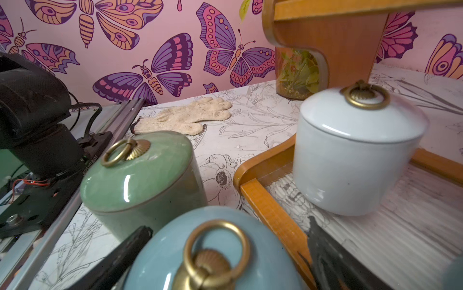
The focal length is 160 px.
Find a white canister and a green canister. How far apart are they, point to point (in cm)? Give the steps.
White canister: pixel (362, 129), depth ≈ 9.8 cm
Green canister: pixel (142, 187), depth ≈ 10.0 cm
Difference in the image plane ≈ 13.8 cm
Depth difference = 10.0 − 9.8 = 0.2 cm
Distance = √(difference in the image plane² + depth difference²) = √(13.8² + 0.2²) = 13.8 cm
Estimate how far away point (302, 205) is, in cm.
16.8
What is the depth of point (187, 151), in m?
0.122
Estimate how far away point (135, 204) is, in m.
0.098
